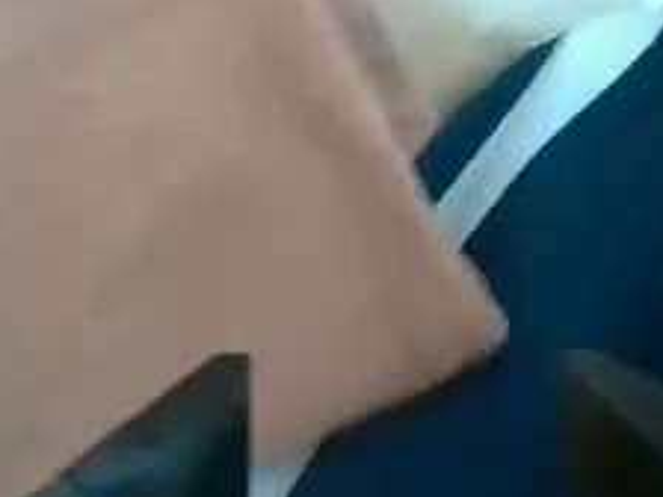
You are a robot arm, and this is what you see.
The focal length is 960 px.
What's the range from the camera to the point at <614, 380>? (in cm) 9.6 centimetres
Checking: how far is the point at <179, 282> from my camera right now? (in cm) 18.5 centimetres
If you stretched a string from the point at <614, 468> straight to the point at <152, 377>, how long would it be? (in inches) 4.5 inches
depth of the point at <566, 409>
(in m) 0.100 metres
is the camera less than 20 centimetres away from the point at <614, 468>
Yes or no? yes
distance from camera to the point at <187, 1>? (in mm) 176 millimetres
